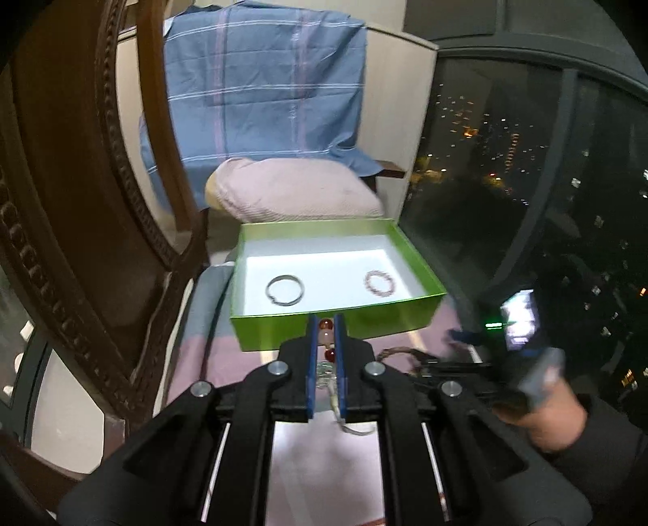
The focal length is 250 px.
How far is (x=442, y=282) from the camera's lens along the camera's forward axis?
3.524ft

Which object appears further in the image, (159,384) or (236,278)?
(236,278)

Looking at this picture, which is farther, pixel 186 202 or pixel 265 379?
pixel 186 202

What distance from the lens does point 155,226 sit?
0.749 feet

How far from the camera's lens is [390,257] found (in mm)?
467

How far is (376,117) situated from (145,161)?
3.292ft

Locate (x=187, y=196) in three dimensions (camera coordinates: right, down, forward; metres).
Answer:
(-0.196, -0.088, 0.313)

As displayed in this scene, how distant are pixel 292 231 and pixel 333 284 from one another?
0.117 metres

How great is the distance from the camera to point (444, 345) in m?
0.322

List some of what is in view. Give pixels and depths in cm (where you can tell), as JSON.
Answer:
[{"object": "pale pink bead bracelet", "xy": [379, 282]}, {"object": "silver bangle", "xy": [284, 288]}, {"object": "green box", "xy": [365, 324], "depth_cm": 30.4}]

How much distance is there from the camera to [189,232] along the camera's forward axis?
0.327 meters

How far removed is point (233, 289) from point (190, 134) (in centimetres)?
83.0

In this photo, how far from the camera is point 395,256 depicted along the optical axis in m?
0.449

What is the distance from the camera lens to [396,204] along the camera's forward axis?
1347mm

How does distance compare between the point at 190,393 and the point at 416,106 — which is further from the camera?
the point at 416,106

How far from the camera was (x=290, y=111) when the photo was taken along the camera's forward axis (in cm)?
90.3

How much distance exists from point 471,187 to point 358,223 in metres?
0.726

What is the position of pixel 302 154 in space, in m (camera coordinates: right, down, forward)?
(-0.089, -0.427, 0.973)
